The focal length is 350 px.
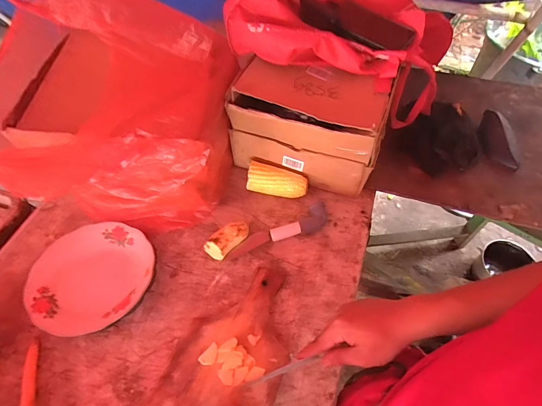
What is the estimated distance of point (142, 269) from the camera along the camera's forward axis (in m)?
0.565

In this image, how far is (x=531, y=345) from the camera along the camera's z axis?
0.208 meters

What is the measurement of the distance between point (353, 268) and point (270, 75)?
1.185ft

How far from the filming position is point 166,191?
0.534 metres

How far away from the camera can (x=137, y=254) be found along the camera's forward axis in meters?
0.584

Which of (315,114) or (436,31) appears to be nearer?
(315,114)

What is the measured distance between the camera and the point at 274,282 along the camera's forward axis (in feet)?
1.856

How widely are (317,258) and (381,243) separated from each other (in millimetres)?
858

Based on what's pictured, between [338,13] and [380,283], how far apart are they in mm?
1038

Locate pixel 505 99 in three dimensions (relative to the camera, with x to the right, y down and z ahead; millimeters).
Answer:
(595, -265, 822)

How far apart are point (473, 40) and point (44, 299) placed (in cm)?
258.5

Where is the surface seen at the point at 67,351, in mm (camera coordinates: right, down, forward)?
(-293, 216, 536)

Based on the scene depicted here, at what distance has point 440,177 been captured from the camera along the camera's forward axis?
69.0 cm

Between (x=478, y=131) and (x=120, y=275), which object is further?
(x=478, y=131)

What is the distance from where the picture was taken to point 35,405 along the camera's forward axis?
0.493m

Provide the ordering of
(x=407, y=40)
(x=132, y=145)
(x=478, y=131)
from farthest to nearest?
(x=478, y=131)
(x=407, y=40)
(x=132, y=145)

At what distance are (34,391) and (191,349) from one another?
0.208 m

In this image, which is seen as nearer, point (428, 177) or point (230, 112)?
point (230, 112)

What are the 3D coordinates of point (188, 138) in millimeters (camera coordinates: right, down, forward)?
(-116, -92, 508)

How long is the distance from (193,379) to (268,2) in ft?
1.902

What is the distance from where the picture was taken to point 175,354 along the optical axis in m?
0.516

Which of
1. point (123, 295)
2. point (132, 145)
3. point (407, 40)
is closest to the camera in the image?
point (132, 145)

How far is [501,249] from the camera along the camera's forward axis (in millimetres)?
1359
